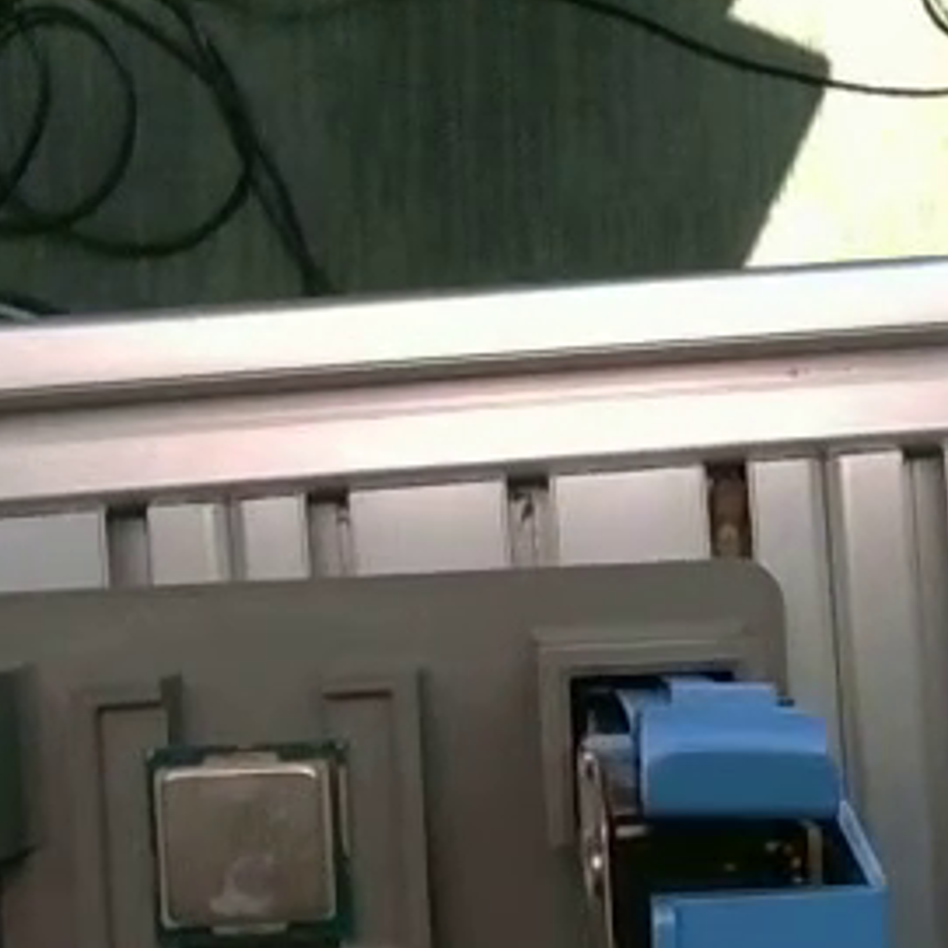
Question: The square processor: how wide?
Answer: around 34 millimetres

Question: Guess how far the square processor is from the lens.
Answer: around 255 millimetres

